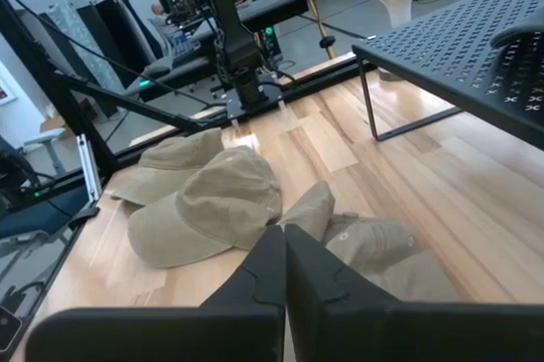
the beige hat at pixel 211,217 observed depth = 38 centimeters.
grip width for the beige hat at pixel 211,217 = 10 centimeters.
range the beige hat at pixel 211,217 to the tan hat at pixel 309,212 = 12 centimeters.
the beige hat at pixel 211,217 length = 20 centimeters.
